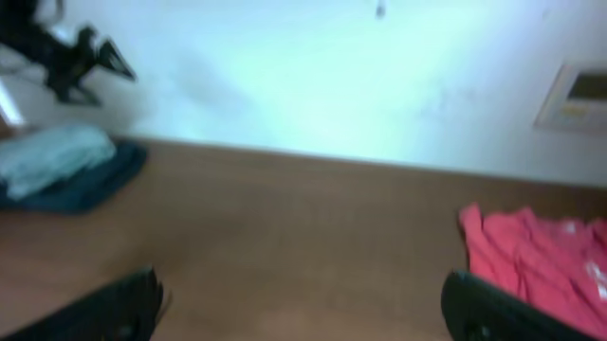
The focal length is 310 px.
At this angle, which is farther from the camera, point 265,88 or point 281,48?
point 265,88

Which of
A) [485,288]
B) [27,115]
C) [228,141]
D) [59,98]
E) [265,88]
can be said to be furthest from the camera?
[27,115]

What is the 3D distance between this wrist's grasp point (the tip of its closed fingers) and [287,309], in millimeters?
379

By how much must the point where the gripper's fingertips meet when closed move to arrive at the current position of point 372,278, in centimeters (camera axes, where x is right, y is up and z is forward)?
(11.1, -13.5, 38.2)

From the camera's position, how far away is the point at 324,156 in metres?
0.772

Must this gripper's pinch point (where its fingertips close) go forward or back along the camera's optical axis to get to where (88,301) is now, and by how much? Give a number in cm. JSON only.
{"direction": "back", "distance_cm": 2.8}

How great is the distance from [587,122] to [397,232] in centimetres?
43.4

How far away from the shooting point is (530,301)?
16.86 inches

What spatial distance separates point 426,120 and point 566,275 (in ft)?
1.188

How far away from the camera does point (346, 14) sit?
0.588 meters

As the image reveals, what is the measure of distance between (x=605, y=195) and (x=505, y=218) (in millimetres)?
300

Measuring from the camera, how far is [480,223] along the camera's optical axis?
0.539m

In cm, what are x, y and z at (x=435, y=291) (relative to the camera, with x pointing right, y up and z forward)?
(20.2, -18.2, 45.7)

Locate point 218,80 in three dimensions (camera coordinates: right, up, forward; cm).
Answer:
(-19.4, 21.0, 72.7)

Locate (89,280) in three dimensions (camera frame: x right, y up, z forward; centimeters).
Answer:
(-33.0, -17.4, 47.6)

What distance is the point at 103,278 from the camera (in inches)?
18.86

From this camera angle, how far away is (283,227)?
571 mm

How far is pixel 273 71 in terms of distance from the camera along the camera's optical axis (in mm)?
684

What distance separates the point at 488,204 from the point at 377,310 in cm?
35.3

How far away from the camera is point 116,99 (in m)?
0.825

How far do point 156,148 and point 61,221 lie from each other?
0.947ft

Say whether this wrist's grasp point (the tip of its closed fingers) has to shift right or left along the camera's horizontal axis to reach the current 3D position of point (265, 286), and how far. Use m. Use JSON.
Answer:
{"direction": "left", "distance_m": 0.054}

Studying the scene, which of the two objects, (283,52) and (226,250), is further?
(283,52)

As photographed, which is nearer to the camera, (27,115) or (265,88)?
(265,88)

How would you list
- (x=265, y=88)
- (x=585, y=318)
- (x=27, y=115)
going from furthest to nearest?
(x=27, y=115) > (x=265, y=88) > (x=585, y=318)

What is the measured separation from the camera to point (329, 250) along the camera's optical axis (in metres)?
0.525

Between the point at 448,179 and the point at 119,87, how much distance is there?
33.24 inches
